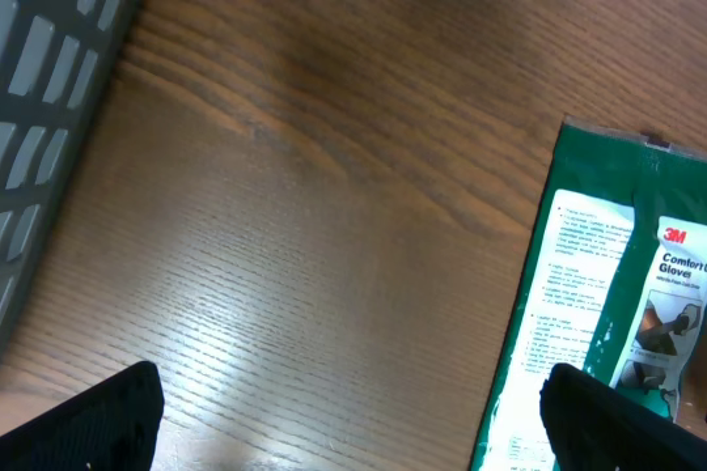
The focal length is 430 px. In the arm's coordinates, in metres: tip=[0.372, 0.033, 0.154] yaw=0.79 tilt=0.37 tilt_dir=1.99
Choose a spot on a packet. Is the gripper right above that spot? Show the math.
Packet: pixel (643, 208)
Spot straight below the gripper: (309, 262)
Error right in the image ≈ 0.212 m
Error up in the image ≈ 0.036 m
Image right, in the arm's axes = (cos(yaw), sin(yaw)) = (cos(0.79), sin(0.79)) = (0.704, 0.710)
Image up, in the arm's axes = (-sin(yaw), cos(yaw)) = (-0.710, 0.704)
Move = error right × image right + error up × image up = 0.212 × (0.704, 0.710) + 0.036 × (-0.710, 0.704) = (0.124, 0.176) m
Goal = tip + move = (0.372, 0.033) + (0.124, 0.176) = (0.496, 0.209) m
Distance to move = √(0.124² + 0.176²) = 0.215 m
Lined up (within 0.02 m)? 0.215 ≥ 0.02, so no
